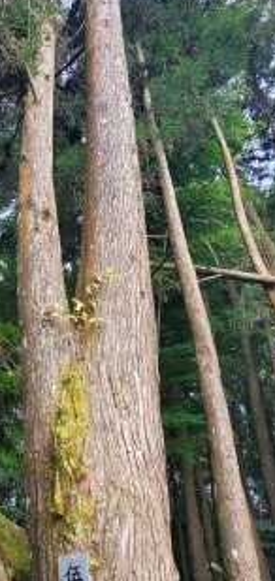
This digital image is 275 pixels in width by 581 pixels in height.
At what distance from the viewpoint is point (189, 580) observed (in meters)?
8.61

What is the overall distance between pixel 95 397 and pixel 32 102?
2.74 m

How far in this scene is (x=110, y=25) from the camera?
193 inches

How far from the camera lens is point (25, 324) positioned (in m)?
2.87

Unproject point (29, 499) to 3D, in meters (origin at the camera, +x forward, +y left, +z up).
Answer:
(2.26, 0.46, -0.89)

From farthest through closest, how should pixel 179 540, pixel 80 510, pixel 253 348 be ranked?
pixel 253 348 > pixel 179 540 > pixel 80 510

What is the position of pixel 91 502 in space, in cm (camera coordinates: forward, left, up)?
(210, 18, -84)

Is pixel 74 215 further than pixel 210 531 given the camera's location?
No

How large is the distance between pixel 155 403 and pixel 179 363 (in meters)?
4.72

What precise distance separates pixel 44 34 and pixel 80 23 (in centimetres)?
266

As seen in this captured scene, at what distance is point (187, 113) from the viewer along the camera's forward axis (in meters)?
7.05

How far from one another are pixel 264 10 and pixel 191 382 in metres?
6.99

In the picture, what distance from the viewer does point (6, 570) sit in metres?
3.56

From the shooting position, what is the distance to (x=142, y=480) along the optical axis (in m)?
2.28

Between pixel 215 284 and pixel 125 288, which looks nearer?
pixel 125 288

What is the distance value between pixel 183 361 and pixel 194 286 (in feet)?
8.80

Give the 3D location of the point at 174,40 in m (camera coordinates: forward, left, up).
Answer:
(8.01, -0.49, 3.41)

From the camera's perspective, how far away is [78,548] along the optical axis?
199 centimetres

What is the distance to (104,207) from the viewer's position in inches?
136

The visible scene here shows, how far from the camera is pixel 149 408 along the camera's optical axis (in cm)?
261

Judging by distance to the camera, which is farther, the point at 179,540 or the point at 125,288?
the point at 179,540

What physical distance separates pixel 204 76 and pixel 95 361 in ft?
18.9

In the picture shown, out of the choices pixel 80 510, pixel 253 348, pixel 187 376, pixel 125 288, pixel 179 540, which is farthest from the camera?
pixel 253 348
